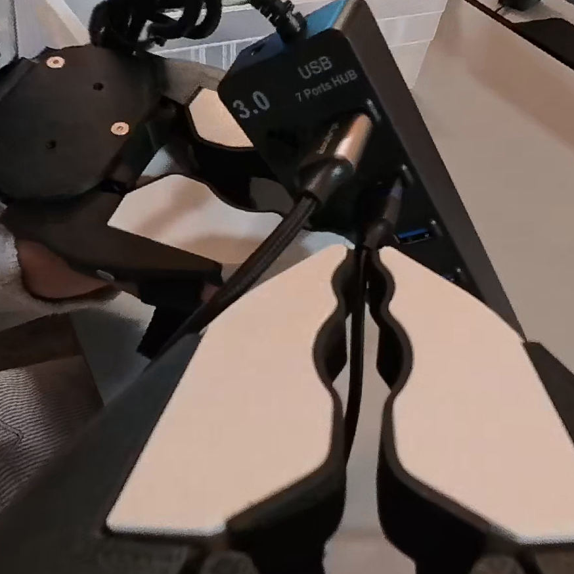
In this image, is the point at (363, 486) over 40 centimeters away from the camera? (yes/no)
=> no
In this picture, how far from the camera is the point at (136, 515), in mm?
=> I'd say 70 millimeters.
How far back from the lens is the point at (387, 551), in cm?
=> 23.1 centimeters.
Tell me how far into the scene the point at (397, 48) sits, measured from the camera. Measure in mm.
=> 455 millimeters or so.
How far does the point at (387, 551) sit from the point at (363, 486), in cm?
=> About 3.0 centimeters.
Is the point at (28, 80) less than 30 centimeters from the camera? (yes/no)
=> yes
